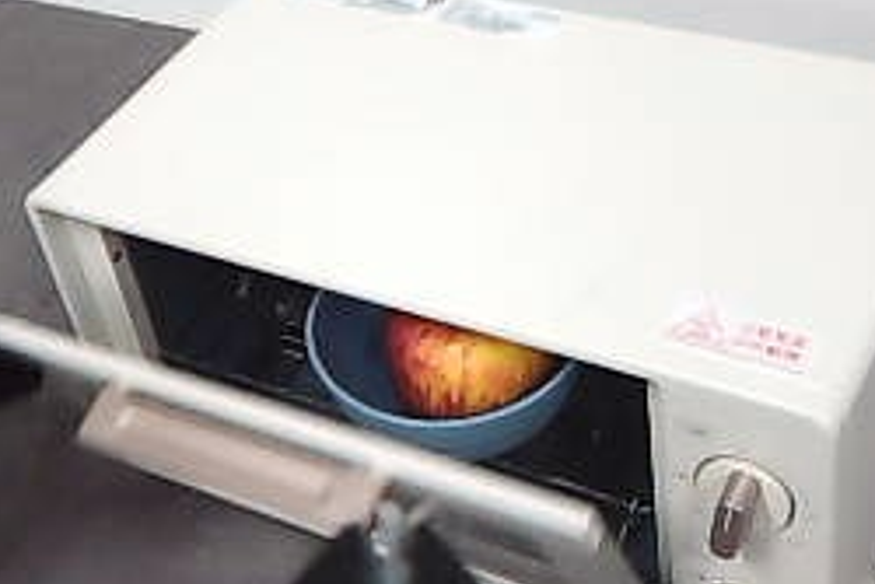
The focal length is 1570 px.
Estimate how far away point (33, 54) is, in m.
1.17
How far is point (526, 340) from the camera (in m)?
0.58
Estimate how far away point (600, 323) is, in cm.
57.1
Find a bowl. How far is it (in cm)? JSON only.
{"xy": [344, 330], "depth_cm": 66.1}
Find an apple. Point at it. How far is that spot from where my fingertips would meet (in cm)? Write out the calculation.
Where the fingertips would meet: at (390, 561), depth ≈ 13.4 cm
Apple: at (453, 368), depth ≈ 62.4 cm
Ahead = object depth − fingertip depth = 62.4 − 13.4 = 49.0 cm
Right of the fingertips ≈ 2.4 cm
Down from the fingertips ≈ 1.8 cm
Distance = √(ahead² + right² + down²) = √(49.0² + 2.4² + 1.8²) = 49.1 cm
